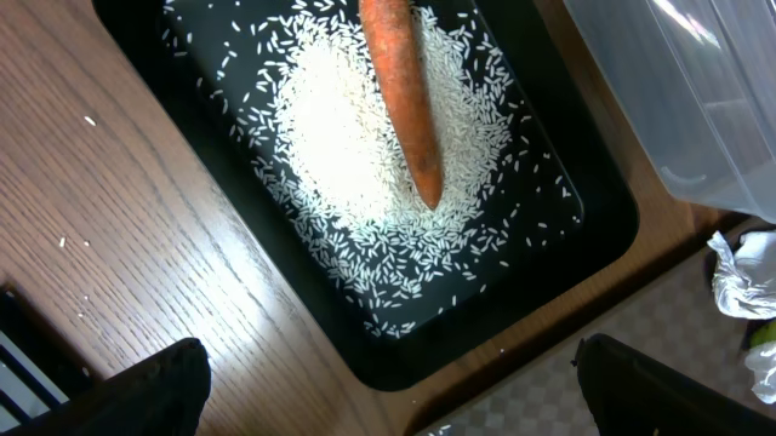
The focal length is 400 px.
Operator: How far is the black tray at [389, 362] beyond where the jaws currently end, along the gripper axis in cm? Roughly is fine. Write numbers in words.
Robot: eleven centimetres
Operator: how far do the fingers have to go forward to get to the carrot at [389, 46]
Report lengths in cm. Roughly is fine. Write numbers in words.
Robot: sixteen centimetres
